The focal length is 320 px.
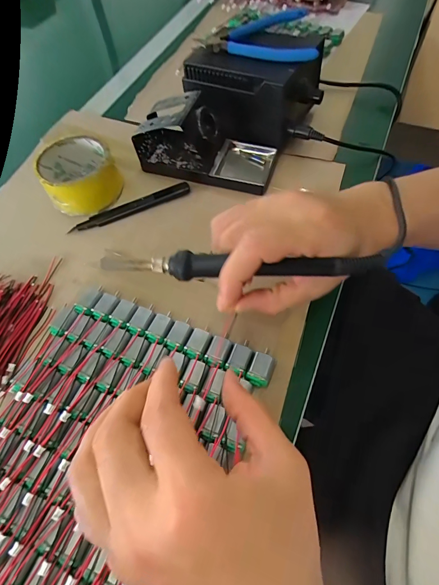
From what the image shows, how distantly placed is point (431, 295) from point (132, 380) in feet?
3.663

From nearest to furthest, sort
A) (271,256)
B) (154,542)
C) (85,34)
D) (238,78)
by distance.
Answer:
(154,542) → (271,256) → (238,78) → (85,34)

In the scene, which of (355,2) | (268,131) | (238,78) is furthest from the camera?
(355,2)

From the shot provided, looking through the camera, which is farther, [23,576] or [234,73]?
[234,73]

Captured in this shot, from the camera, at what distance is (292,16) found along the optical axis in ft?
1.310

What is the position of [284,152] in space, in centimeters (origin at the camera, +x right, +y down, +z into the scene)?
(8.5, -18.3, 41.3)

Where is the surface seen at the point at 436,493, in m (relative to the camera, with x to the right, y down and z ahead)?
(0.197, 0.182, 0.286)

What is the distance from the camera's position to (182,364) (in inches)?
10.72

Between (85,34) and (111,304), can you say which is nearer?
(111,304)

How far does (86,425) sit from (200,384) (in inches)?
3.77

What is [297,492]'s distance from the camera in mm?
152

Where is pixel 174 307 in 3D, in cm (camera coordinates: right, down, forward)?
(-4.4, 1.4, 30.5)

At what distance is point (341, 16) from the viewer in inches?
22.75

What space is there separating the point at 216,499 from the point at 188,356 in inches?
6.08

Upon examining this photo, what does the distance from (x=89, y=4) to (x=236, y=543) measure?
1258 mm

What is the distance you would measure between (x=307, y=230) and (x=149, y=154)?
29.5cm

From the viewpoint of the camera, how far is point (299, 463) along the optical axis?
0.538 feet

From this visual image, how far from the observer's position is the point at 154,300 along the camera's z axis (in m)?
0.310

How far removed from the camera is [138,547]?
0.423 ft

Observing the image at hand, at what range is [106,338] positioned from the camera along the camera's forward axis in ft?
0.937

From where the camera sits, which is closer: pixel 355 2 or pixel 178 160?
pixel 178 160

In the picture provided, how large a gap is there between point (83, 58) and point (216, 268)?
116.3 centimetres

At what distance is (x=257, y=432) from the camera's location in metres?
0.173
